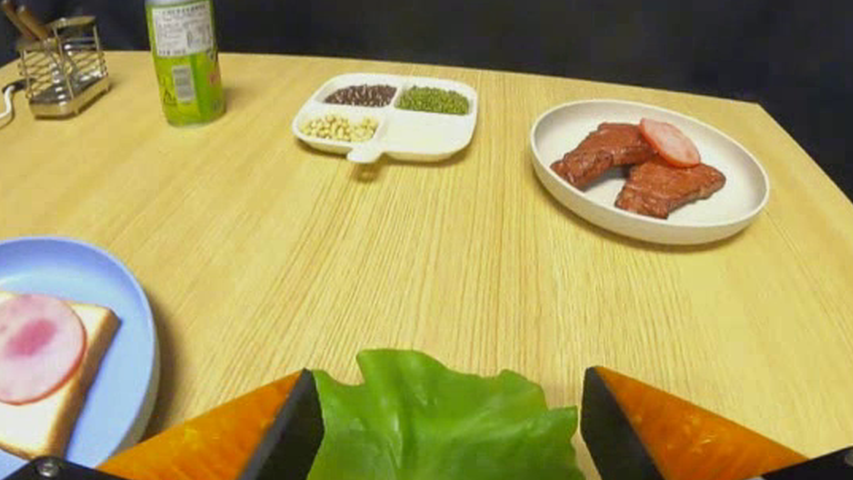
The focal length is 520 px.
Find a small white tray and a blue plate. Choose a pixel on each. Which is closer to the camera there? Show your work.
Small white tray: at (420, 137), depth ~ 44.1 cm
Blue plate: at (61, 267), depth ~ 24.3 cm
Depths: 24.3 < 44.1
Answer: blue plate
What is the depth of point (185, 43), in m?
0.41
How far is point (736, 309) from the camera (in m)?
0.28
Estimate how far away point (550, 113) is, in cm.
45.9
